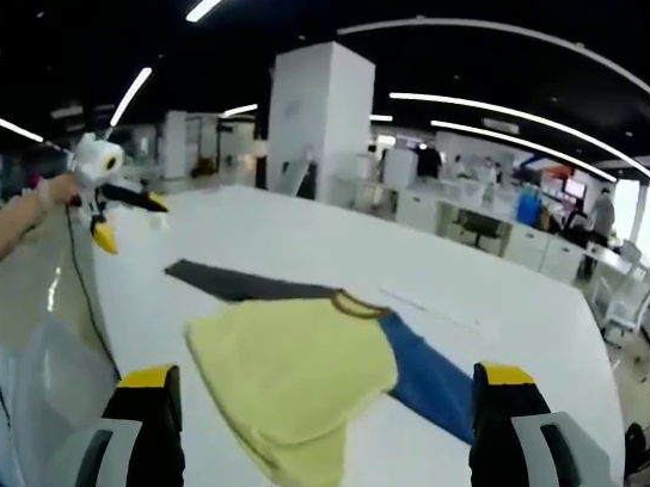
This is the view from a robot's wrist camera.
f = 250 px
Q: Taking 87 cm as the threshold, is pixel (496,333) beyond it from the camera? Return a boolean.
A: false
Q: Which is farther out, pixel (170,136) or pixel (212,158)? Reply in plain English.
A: That would be pixel (212,158).
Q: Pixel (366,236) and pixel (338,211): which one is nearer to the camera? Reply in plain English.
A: Pixel (366,236).
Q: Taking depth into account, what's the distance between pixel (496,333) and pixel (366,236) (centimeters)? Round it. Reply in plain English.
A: Somewhere around 61 cm.
